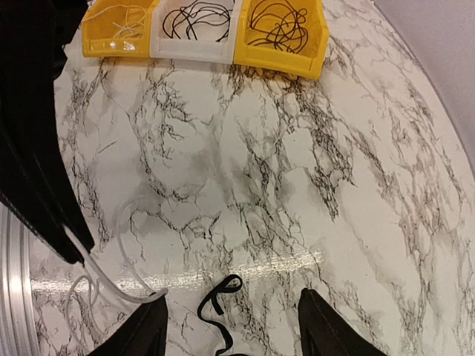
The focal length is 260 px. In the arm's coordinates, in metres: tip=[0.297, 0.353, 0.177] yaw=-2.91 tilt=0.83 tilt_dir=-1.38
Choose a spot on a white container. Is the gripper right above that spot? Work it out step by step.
White container: pixel (205, 50)
Spot straight below the gripper: (224, 285)
Offset right in the picture ≈ -0.028 m
Offset up in the picture ≈ 0.289 m
Picture right, in the arm's axes = (cos(yaw), sin(yaw)) = (cos(-2.91), sin(-2.91)) = (-0.973, -0.230)
Picture up, in the arm's axes = (-sin(yaw), cos(yaw)) = (0.230, -0.973)
Move = offset right · picture right + offset up · picture up = -0.028 · (-0.973, -0.230) + 0.289 · (0.230, -0.973) = (0.094, -0.275) m
Target = tip + move = (0.297, 0.353) + (0.094, -0.275) = (0.391, 0.078) m
Length of the move = √(0.094² + (-0.275)²) = 0.291 m
Lined up (within 0.02 m)? 0.291 ≥ 0.02, so no
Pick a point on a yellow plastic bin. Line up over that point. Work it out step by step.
Yellow plastic bin: pixel (268, 21)
Spot straight below the gripper: (224, 285)
Offset right in the picture ≈ 0.074 m
Offset up in the picture ≈ 0.409 m
Picture right, in the arm's axes = (cos(yaw), sin(yaw)) = (cos(-2.91), sin(-2.91)) = (-0.973, -0.230)
Picture up, in the arm's axes = (-sin(yaw), cos(yaw)) = (0.230, -0.973)
Move = offset right · picture right + offset up · picture up = 0.074 · (-0.973, -0.230) + 0.409 · (0.230, -0.973) = (0.022, -0.415) m
Target = tip + move = (0.297, 0.353) + (0.022, -0.415) = (0.319, -0.062) m
Length of the move = √(0.022² + (-0.415)²) = 0.416 m
Lined up before the move (within 0.02 m)? 0.416 ≥ 0.02, so no
